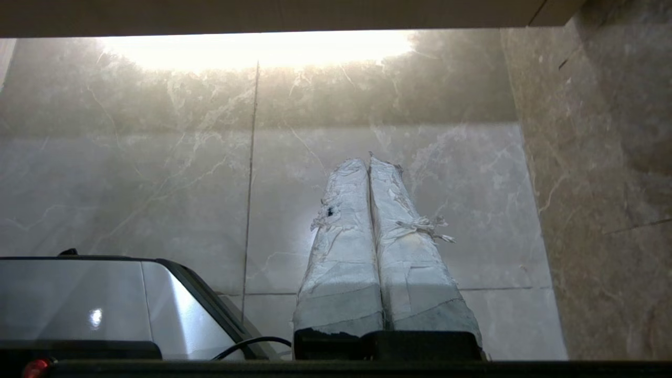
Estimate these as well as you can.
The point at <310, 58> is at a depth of 77.9 cm.
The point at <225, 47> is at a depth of 78.6 cm.
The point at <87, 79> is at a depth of 75.9 cm.
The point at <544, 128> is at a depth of 64.0 cm.
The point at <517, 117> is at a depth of 72.7 cm.
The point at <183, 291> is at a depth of 39.3 cm.
